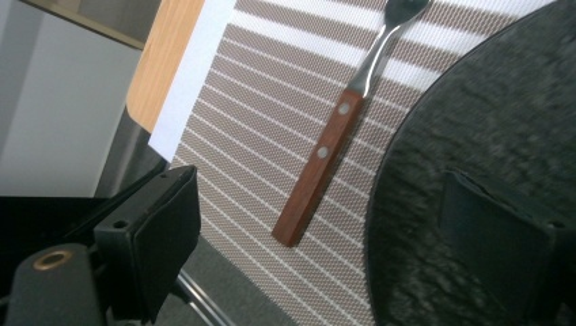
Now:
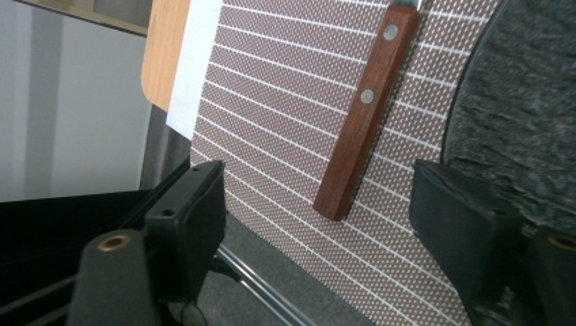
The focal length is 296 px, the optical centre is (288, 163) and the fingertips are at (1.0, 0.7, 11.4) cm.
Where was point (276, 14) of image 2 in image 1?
[260, 72]
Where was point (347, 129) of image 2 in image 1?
[305, 174]
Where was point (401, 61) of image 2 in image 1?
[350, 129]
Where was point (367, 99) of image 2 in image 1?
[322, 154]
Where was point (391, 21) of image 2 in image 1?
[346, 100]
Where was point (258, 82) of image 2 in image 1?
[238, 123]
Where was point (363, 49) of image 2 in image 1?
[324, 114]
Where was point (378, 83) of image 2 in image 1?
[331, 143]
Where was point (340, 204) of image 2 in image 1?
[293, 233]
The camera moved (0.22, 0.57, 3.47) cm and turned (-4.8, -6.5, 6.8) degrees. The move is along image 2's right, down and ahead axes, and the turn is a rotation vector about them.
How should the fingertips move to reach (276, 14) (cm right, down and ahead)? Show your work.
In image 1: (260, 72)
Lens distortion: small
Corrected for the turn = (260, 72) rotated by (4.8, 6.5, -6.8) degrees = (281, 47)
Disparity in y = 47 - 14 = 33 px
Pixels from centre = 47 - 163 = -116 px
Depth = (focal length * move down - pixels from centre * move ahead) / disparity = (296 * 0.57 - (-116) * 3.47) / 33 = (168.72 - (-402.52)) / 33 = 571.24 / 33 = 17.3 cm
Right of the camera = (x - centre x) * depth / focal length = (276 - 288) * 17.3 / 296 = -0.7 cm
Down from the camera = (y - centre y) * depth / focal length = (14 - 163) * 17.3 / 296 = -8.7 cm
From the fingertips = (right, down, depth) - fingertips = (-0.7, -8.7, 17.3) - (1.0, 0.7, 11.4) = (-1.7, -9.4, 5.9) cm
Between the fingers? no
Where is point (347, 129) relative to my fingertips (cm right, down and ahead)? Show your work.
In image 1: (305, 174)
Lens distortion: small
Corrected for the turn = (305, 174) rotated by (4.8, 6.5, -6.8) degrees = (339, 145)
Disparity in y = 145 - 129 = 16 px
Pixels from centre = 145 - 163 = -18 px
Depth = (focal length * move down - pixels from centre * move ahead) / disparity = (296 * 0.57 - (-18) * 3.47) / 16 = (168.72 - (-62.46)) / 16 = 231.18 / 16 = 14.4 cm
Right of the camera = (x - centre x) * depth / focal length = (347 - 288) * 14.4 / 296 = 2.9 cm
Down from the camera = (y - centre y) * depth / focal length = (129 - 163) * 14.4 / 296 = -1.7 cm
From the fingertips = (right, down, depth) - fingertips = (2.9, -1.7, 14.4) - (1.0, 0.7, 11.4) = (1.9, -2.4, 3.0) cm
Between the fingers? no
